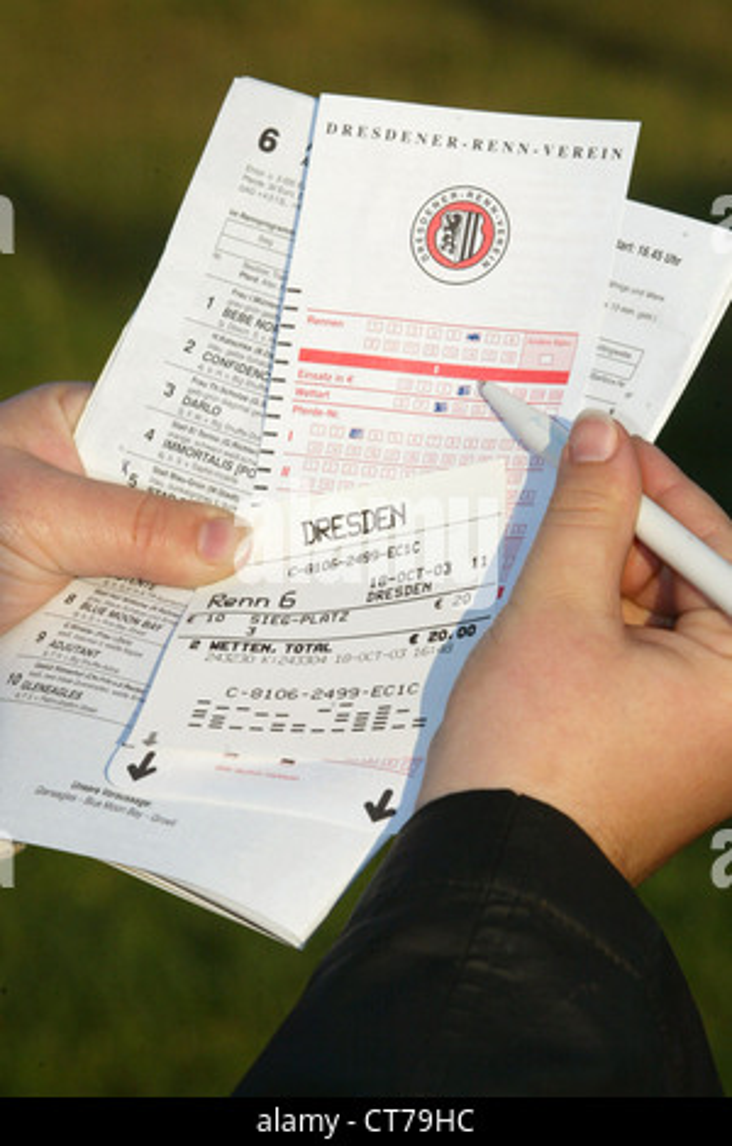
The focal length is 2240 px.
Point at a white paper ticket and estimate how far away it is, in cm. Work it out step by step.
Position in the image: (337, 625)
Edges: (132, 747), (498, 508)
Apparent size = sqrt((498 - 132)^2 + (747 - 508)^2) = 437 px
Real size: about 11.0 cm
Distance = focal length * real size / apparent size = 2240 * 11.0 / 437 = 56.4 cm
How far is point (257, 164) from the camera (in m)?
0.605
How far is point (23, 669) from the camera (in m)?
0.584
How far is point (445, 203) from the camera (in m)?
0.587
